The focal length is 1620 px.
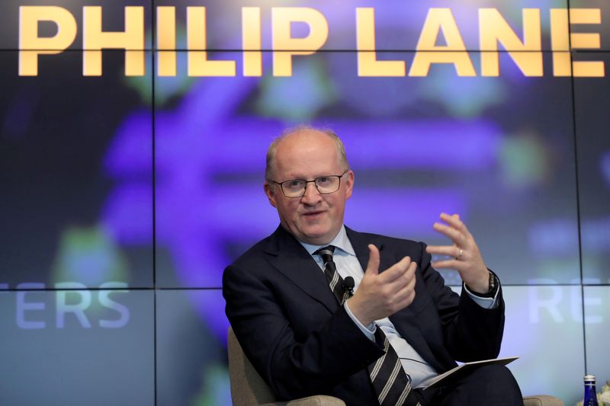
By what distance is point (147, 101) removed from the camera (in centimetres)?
769

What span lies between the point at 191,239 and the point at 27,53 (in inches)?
46.8

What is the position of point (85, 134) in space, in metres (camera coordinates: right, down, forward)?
(-1.03, -0.32, 7.65)

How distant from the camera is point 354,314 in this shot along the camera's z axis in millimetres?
4891

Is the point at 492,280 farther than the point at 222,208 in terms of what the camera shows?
No

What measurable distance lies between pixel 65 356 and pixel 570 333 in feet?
7.93

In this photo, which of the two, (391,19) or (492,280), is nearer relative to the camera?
(492,280)

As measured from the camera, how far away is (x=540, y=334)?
7.84m

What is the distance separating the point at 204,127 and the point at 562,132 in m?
1.76

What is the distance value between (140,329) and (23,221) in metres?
0.74

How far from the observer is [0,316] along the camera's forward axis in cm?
749

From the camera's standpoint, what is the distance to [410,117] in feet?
25.9

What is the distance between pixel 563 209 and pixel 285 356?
306 centimetres

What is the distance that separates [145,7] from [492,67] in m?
1.72

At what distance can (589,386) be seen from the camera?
15.5 feet

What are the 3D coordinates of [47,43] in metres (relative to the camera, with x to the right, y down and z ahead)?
(-1.23, -0.76, 7.74)

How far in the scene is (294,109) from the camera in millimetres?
7801

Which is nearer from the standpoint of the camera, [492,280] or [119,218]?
[492,280]

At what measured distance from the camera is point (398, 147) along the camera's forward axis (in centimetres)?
787

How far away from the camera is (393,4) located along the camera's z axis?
316 inches

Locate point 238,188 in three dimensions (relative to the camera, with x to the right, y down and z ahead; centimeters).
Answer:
(-32, -7, 770)
